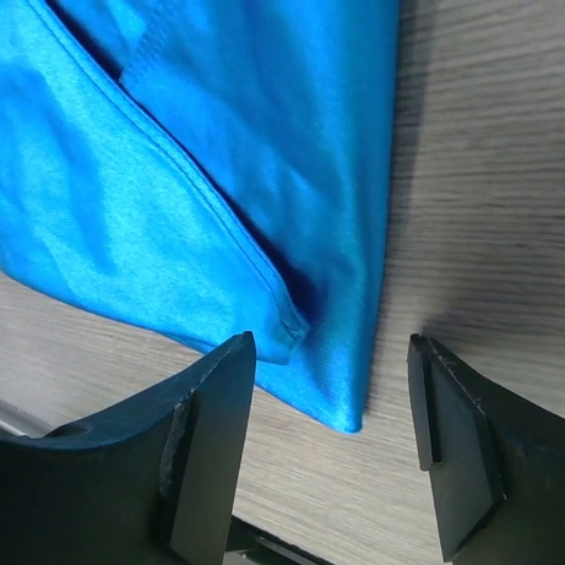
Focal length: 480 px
Q1. Relative to the gripper, how far over to the left or right is the cloth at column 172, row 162? Roughly is fine.
A1. Left 2 inches.

Q2. How far forward must the end effector still travel before its fingertips come level with the cloth? Roughly is fine.
A2. 2 inches.

